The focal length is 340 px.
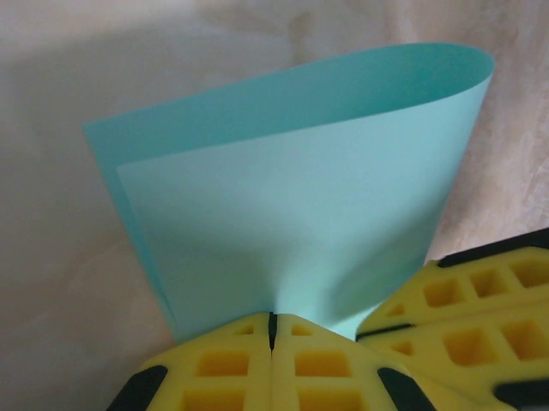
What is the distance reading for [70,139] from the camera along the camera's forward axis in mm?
55

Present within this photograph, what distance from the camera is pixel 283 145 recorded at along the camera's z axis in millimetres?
75

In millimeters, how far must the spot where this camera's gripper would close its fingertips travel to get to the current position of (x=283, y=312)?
6

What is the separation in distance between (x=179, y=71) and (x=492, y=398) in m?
0.092

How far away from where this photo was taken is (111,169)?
6.0 centimetres

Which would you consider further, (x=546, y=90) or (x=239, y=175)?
(x=546, y=90)

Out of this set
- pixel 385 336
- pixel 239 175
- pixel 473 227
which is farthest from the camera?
pixel 473 227

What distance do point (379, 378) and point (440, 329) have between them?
0.125 feet

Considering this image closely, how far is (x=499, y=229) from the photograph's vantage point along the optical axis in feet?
0.665

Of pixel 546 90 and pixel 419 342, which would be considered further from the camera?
pixel 546 90

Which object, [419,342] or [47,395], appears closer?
[47,395]

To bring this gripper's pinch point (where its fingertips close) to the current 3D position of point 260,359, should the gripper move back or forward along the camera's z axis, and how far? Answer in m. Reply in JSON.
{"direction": "back", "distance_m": 0.027}

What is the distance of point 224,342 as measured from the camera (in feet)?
0.242

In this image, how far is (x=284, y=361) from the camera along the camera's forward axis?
0.217 feet

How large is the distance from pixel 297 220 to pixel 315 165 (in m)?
0.014

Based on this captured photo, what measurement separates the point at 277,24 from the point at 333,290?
7.5cm

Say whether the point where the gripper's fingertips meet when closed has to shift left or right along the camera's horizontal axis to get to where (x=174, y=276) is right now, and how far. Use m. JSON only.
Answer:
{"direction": "left", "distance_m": 0.021}

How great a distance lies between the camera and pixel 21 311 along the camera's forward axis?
0.185 feet

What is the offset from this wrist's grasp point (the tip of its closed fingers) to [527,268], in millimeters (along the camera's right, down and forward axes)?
(73, -17, 2)

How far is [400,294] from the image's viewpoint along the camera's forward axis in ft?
0.343

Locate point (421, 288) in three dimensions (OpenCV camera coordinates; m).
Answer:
(0.047, 0.025, 0.103)

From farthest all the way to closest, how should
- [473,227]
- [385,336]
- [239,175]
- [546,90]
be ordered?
[546,90], [473,227], [385,336], [239,175]

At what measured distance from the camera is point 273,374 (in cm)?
6.2

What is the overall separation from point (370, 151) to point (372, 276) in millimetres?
48

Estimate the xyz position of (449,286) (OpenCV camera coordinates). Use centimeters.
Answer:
(5.5, 2.4, 10.2)

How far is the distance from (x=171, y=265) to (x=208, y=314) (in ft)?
0.058

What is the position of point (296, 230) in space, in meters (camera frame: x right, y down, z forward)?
(0.007, 0.006, 0.085)
